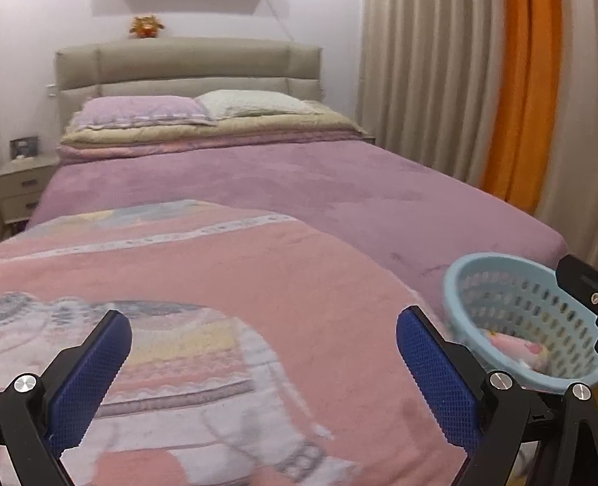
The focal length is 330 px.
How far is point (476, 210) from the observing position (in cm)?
108.1

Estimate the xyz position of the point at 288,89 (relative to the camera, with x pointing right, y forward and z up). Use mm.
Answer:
(-61, 2191, 1089)

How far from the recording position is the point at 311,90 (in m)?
2.29

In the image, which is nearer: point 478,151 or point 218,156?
point 218,156

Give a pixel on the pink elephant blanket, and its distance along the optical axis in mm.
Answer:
(157, 349), 233 mm

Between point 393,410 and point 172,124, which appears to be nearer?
point 393,410

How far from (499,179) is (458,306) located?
5.673 feet

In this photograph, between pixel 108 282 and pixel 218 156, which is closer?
pixel 108 282

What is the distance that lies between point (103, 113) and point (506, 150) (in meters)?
2.16

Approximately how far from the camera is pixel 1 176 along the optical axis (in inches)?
52.87

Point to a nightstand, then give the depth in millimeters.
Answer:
(22, 192), 1458 millimeters

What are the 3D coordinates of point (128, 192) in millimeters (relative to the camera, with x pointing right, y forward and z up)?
(-555, 978, 161)

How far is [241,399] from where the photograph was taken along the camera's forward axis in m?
0.21

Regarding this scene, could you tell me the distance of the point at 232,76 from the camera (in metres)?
1.98

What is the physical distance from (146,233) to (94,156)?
1188 mm

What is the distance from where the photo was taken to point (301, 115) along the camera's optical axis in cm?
179.3

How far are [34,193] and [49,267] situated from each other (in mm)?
1803

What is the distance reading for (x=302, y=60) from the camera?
7.153 feet

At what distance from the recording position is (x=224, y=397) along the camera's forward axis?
0.679ft
